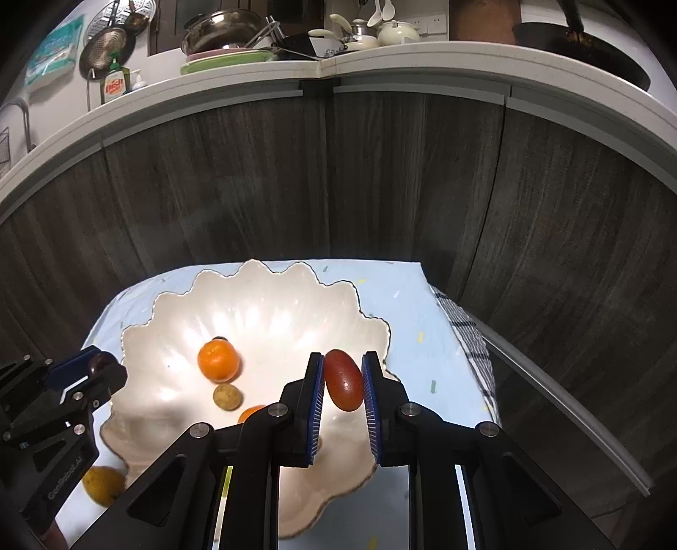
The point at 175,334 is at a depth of 10.2 inches.
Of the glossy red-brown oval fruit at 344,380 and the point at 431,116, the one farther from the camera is the point at 431,116.
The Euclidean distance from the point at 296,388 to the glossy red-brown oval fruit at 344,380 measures 0.9 inches.
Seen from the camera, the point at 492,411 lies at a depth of 8.3 inches.
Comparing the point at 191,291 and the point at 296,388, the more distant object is the point at 191,291.
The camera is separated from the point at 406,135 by 13.2 inches.
